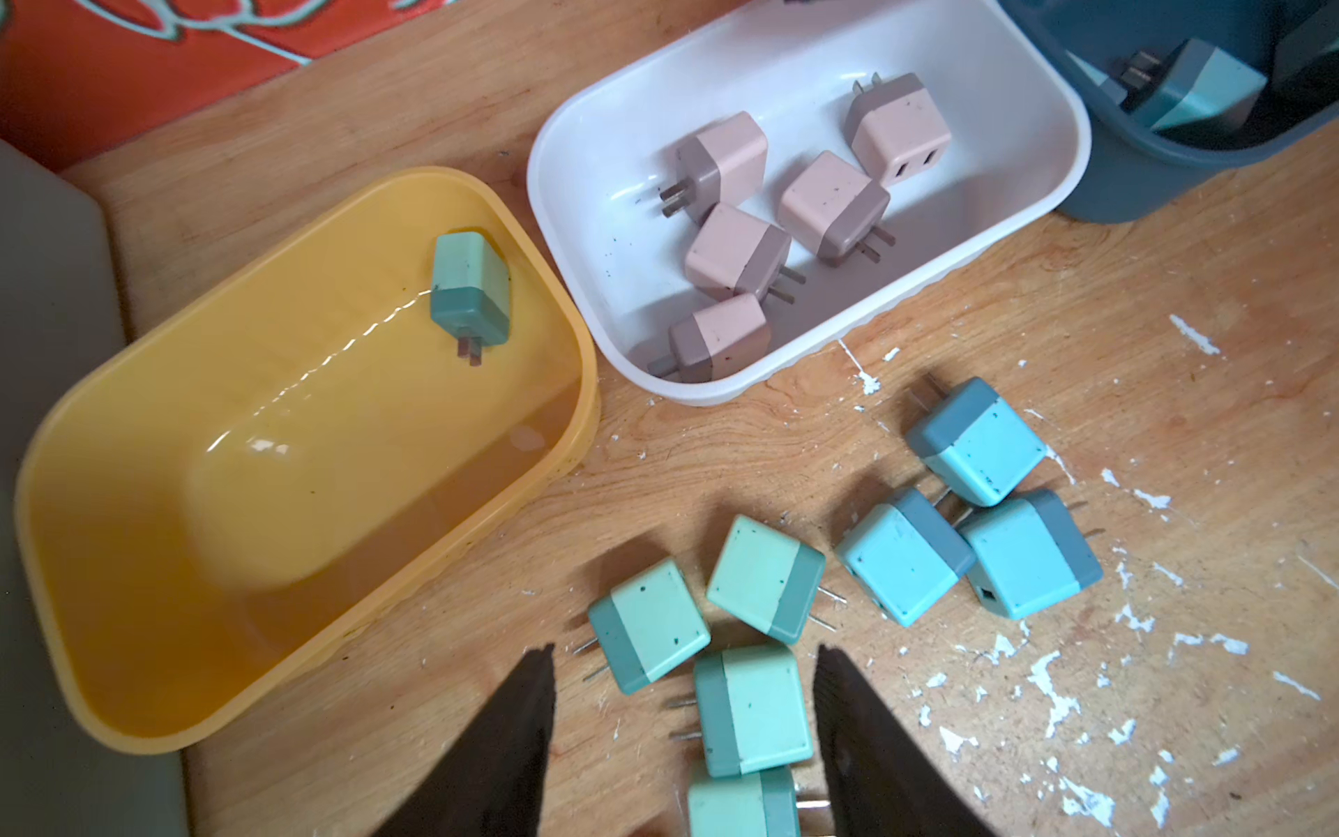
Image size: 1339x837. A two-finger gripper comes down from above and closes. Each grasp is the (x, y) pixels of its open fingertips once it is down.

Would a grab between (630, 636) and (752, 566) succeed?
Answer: No

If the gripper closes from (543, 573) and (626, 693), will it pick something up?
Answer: No

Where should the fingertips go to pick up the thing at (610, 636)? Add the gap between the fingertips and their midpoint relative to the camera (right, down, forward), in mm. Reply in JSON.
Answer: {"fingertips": [[591, 654], [713, 581]], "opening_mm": 68, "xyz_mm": [-11, 98, 230]}

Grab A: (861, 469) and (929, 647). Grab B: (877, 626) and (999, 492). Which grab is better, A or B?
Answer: A

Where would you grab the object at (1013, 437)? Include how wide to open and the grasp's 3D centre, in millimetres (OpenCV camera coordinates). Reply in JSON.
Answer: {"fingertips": [[889, 474], [1048, 611]], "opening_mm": 90, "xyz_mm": [141, 62, 229]}

